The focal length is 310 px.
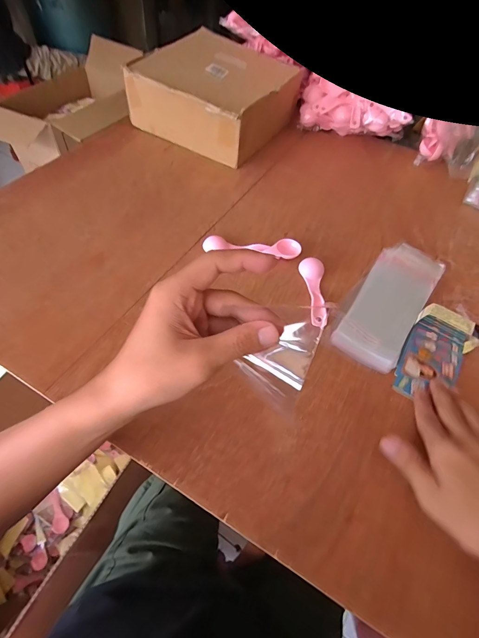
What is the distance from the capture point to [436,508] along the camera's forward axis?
257 millimetres

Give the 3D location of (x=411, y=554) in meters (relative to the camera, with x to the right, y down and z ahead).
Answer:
(0.146, 0.200, 0.265)

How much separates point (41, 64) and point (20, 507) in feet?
8.869

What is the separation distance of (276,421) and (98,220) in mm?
395

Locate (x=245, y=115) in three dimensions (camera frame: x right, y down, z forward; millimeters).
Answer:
(11, -346, 531)

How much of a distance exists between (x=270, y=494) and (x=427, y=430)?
0.164m

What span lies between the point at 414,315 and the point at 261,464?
0.271 meters

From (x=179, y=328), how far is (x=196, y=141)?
0.564 metres

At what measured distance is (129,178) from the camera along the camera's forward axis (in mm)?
547

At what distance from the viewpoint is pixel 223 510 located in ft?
0.899

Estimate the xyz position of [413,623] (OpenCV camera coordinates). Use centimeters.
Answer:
(13.5, 23.7, 24.3)

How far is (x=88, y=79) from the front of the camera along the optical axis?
83.19 inches

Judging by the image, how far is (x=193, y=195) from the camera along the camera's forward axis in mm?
541

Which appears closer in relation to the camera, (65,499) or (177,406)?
(177,406)

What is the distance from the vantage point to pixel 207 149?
0.625 meters

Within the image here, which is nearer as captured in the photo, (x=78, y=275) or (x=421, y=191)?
(x=78, y=275)

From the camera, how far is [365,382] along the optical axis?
35.8 cm

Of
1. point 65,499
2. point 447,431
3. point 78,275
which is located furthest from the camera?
point 65,499

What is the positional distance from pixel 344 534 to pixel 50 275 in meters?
0.437

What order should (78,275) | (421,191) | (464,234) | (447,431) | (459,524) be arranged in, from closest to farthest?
(459,524), (447,431), (78,275), (464,234), (421,191)

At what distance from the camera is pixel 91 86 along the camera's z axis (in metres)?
2.146

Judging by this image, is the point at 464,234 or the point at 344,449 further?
the point at 464,234

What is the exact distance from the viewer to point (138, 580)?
398 mm
